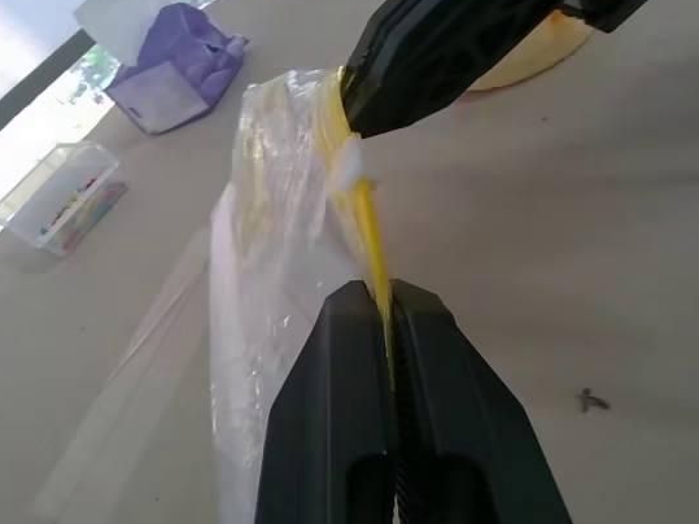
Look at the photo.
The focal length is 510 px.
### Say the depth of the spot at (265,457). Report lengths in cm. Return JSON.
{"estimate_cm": 6.2}

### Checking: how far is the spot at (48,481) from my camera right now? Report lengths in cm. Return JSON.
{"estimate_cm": 23.8}

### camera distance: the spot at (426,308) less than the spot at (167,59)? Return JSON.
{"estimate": true}

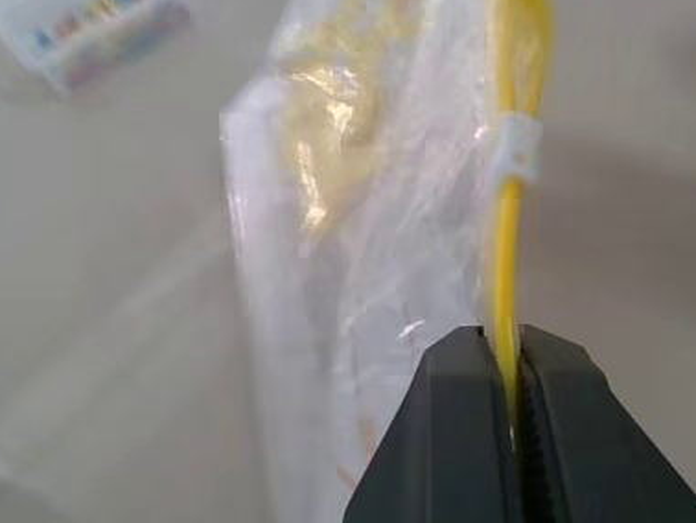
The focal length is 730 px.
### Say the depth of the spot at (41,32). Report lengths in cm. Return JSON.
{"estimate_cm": 43.1}

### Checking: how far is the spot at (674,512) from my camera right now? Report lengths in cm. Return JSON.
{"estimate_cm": 6.1}

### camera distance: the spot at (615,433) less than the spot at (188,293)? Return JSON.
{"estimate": true}

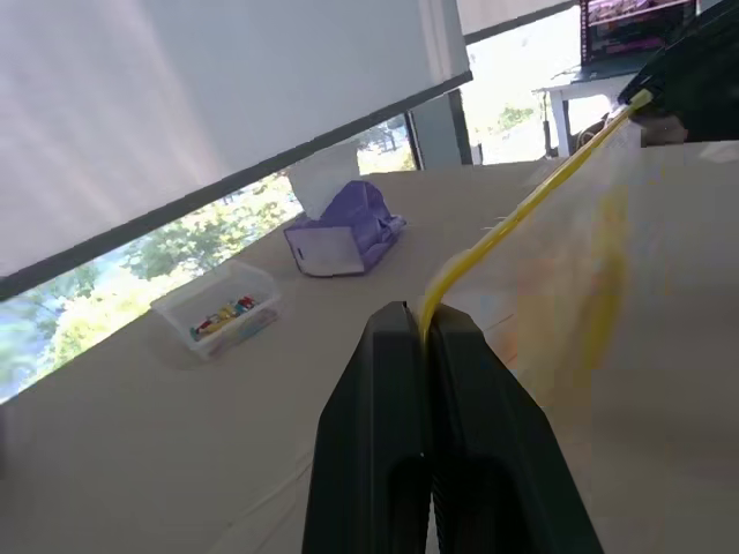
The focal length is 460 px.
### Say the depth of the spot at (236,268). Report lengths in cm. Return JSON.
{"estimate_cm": 50.1}

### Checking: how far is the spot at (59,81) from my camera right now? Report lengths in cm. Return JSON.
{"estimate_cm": 65.3}

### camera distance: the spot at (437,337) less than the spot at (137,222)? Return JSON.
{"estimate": true}

